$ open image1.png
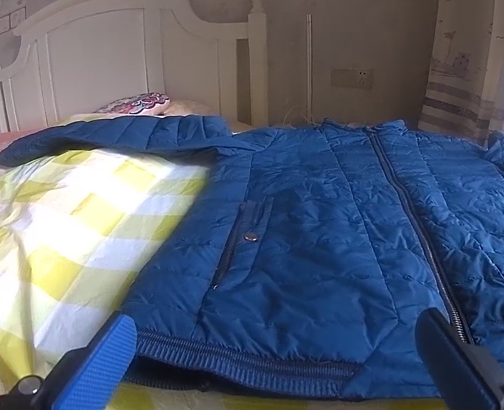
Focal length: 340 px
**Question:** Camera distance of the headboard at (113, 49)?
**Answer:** 1275 millimetres.

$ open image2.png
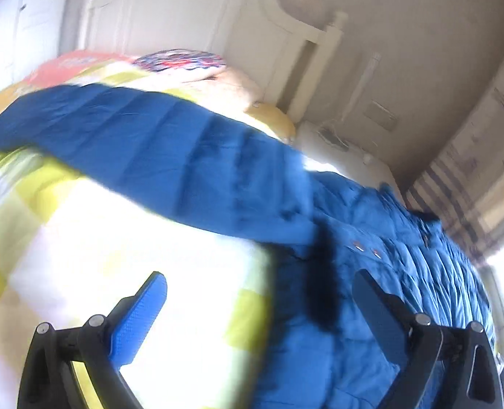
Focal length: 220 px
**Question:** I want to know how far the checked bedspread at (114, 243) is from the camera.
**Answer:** 146 millimetres.

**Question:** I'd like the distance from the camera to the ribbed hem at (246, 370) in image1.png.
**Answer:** 175 millimetres.

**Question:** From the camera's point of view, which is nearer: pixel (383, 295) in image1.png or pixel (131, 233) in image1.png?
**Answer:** Pixel (383, 295) in image1.png.

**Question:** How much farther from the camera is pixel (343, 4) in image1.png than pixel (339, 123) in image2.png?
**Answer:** 238 millimetres.

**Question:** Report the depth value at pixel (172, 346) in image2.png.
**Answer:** 133 millimetres.

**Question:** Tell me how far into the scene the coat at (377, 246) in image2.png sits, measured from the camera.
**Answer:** 219 millimetres.

